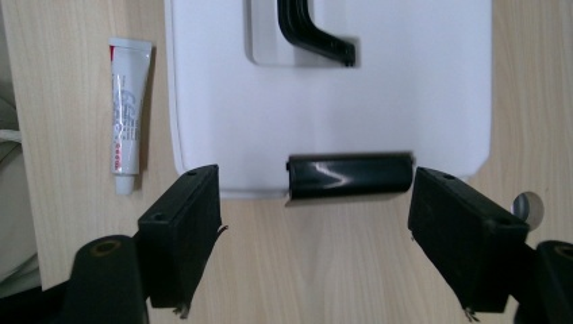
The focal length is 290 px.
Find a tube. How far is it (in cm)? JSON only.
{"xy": [130, 51], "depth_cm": 25.6}
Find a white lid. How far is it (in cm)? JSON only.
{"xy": [125, 180], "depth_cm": 24.7}
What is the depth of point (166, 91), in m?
0.267
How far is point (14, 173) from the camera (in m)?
0.322
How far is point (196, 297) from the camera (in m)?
0.280
